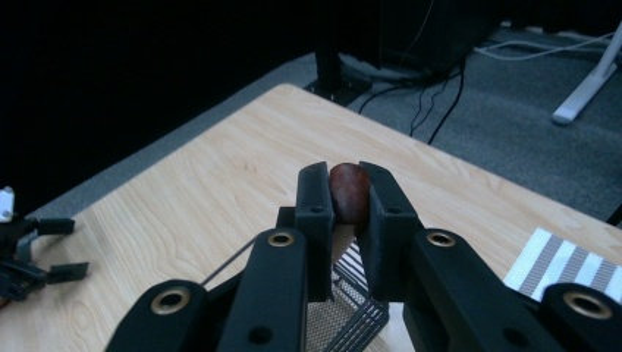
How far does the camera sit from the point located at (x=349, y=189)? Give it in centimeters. 9.2 cm.
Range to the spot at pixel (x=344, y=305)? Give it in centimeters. 33.1 cm.
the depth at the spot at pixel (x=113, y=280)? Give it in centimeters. 39.8 cm.
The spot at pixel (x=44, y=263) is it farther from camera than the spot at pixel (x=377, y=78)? No.
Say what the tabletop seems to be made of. It seems to be made of pale wood or a wood-effect laminate.
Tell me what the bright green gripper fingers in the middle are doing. The gripper fingers are actually black, and they're pinching a reddish-brown, rounded object.
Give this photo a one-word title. Gripped
